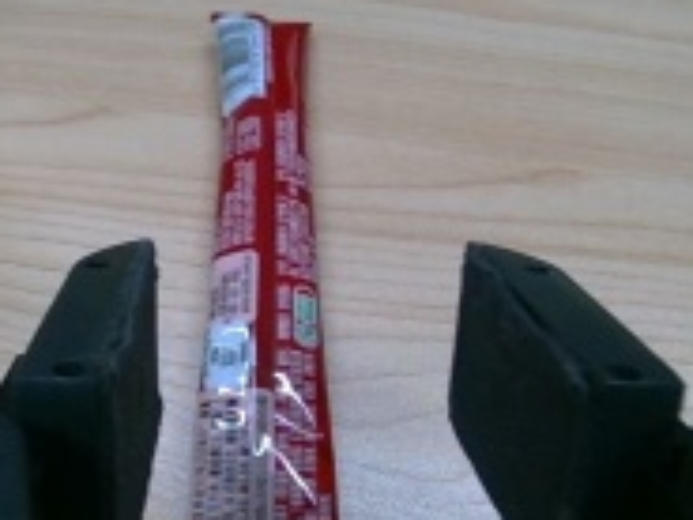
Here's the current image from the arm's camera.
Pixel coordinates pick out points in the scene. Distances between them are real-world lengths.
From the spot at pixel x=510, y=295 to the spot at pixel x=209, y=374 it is 7 cm.
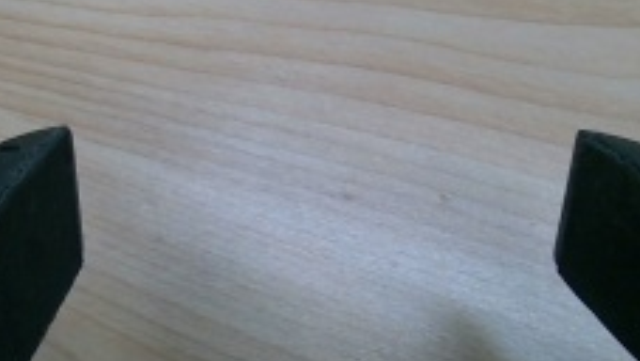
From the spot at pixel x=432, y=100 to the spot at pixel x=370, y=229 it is 4 cm.
